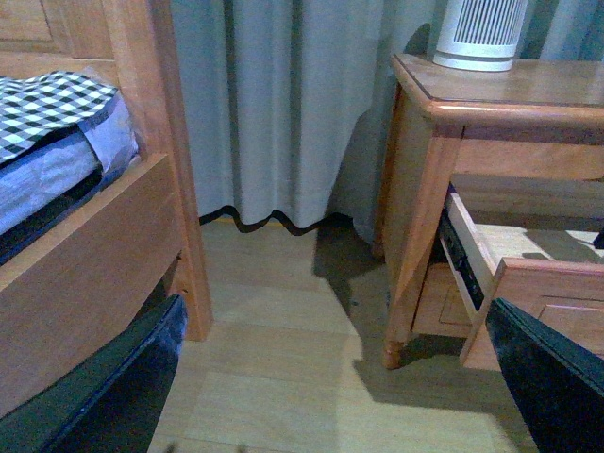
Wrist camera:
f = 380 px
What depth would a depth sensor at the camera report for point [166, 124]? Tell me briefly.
Maybe 0.486 meters.
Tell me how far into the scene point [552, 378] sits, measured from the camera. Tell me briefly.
About 0.078 meters from the camera.
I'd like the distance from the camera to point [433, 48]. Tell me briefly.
Somewhere near 0.729 meters.
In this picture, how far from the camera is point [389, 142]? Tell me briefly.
The camera is 0.745 meters from point [389, 142].
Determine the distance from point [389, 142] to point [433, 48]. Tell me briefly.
roughly 0.199 meters
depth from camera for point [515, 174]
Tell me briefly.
Around 0.451 meters.
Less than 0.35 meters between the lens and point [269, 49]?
No
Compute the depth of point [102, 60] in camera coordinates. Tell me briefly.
It's about 0.458 meters away.
